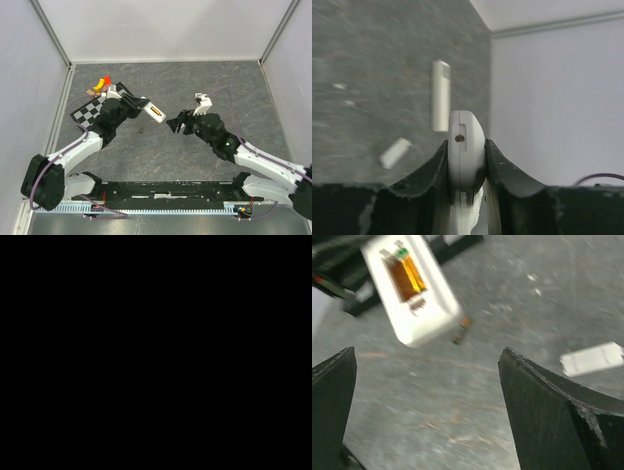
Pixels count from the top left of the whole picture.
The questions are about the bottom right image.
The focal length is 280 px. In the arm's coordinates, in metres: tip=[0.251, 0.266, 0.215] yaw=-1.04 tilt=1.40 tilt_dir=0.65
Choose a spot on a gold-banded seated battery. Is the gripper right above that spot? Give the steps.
Gold-banded seated battery: at (405, 275)
Where the gripper would land: (539, 409)
Offset right in the image ~ -0.029 m
Offset up in the image ~ 0.071 m
Image right, in the arm's axes = (cos(yaw), sin(yaw)) = (cos(-1.04), sin(-1.04)) = (0.506, -0.862)
Image up, in the arm's axes = (-sin(yaw), cos(yaw)) = (0.862, 0.506)
Move = offset right * image right + offset up * image up = -0.029 * (0.506, -0.862) + 0.071 * (0.862, 0.506) = (0.047, 0.061) m
New position = tip + move = (0.251, 0.266) + (0.047, 0.061) = (0.298, 0.327) m
Distance to move = sqrt(0.047**2 + 0.061**2) = 0.077 m
Lined up (within 0.02 m)? 0.077 >= 0.02, so no
